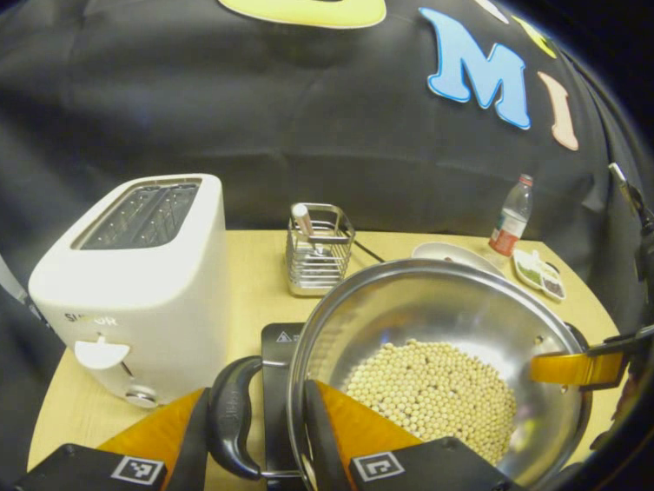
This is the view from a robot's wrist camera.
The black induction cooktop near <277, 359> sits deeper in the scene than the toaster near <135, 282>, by 0.110 metres.
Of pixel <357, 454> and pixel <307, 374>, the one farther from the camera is pixel <307, 374>.
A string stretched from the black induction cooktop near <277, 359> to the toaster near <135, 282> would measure 0.161 metres.
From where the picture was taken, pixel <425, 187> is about 0.592 metres away.
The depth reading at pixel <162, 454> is 0.058 metres.
